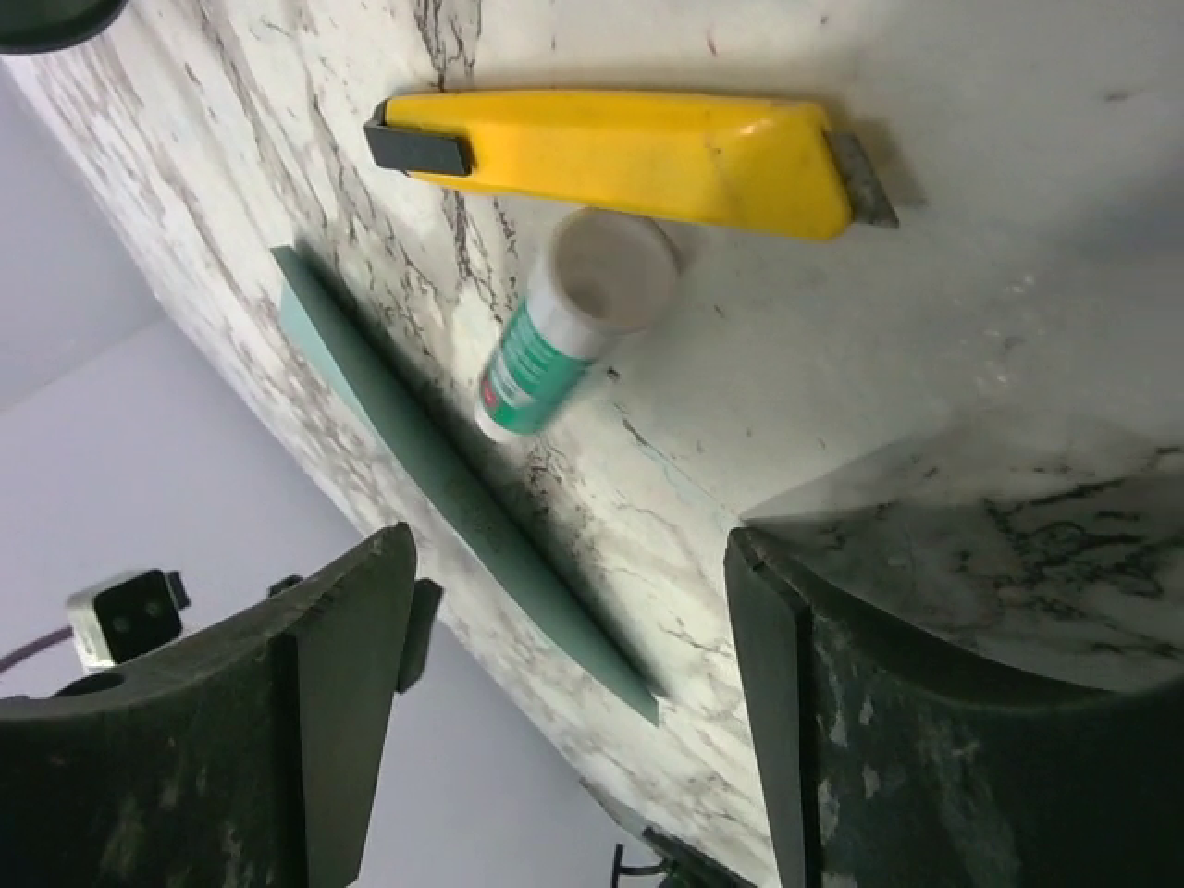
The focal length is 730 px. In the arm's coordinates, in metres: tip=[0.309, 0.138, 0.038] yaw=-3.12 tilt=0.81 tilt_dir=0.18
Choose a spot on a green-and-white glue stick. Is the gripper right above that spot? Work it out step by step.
Green-and-white glue stick: pixel (565, 324)
Going straight down, the gripper lands at: (655, 469)
Offset right in the picture ≈ -0.006 m
Offset up in the picture ≈ 0.054 m
Picture right, in the arm's axes = (cos(yaw), sin(yaw)) = (cos(-3.12), sin(-3.12)) = (-1.000, -0.022)
Picture up, in the arm's axes = (-sin(yaw), cos(yaw)) = (0.022, -1.000)
Move = offset right × picture right + offset up × picture up = -0.006 × (-1.000, -0.022) + 0.054 × (0.022, -1.000) = (0.007, -0.054) m
Target = tip + move = (0.309, 0.138) + (0.007, -0.054) = (0.316, 0.084) m
Distance to move = √(0.007² + (-0.054)²) = 0.054 m
Lined up (within 0.02 m)? 0.054 ≥ 0.02, so no
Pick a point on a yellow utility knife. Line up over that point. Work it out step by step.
Yellow utility knife: pixel (629, 156)
Going straight down, the gripper lands at: (655, 469)
Offset right in the picture ≈ 0.000 m
Offset up in the picture ≈ 0.081 m
Picture right, in the arm's axes = (cos(yaw), sin(yaw)) = (cos(-3.12), sin(-3.12)) = (-1.000, -0.022)
Picture up, in the arm's axes = (-sin(yaw), cos(yaw)) = (0.022, -1.000)
Move = offset right × picture right + offset up × picture up = 0.000 × (-1.000, -0.022) + 0.081 × (0.022, -1.000) = (0.002, -0.081) m
Target = tip + move = (0.309, 0.138) + (0.002, -0.081) = (0.311, 0.057) m
Distance to move = √(0.002² + (-0.081)²) = 0.081 m
Already lined up (within 0.02 m)? 0.081 ≥ 0.02, so no
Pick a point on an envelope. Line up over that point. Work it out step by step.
Envelope: pixel (446, 481)
Going straight down, the gripper lands at: (655, 469)
Offset right in the picture ≈ -0.085 m
Offset up in the picture ≈ -0.091 m
Picture right, in the arm's axes = (cos(yaw), sin(yaw)) = (cos(-3.12), sin(-3.12)) = (-1.000, -0.022)
Picture up, in the arm's axes = (-sin(yaw), cos(yaw)) = (0.022, -1.000)
Move = offset right × picture right + offset up × picture up = -0.085 × (-1.000, -0.022) + (-0.091) × (0.022, -1.000) = (0.083, 0.093) m
Target = tip + move = (0.309, 0.138) + (0.083, 0.093) = (0.392, 0.231) m
Distance to move = √(0.083² + 0.093²) = 0.125 m
Already lined up (within 0.02 m)? 0.125 ≥ 0.02, so no
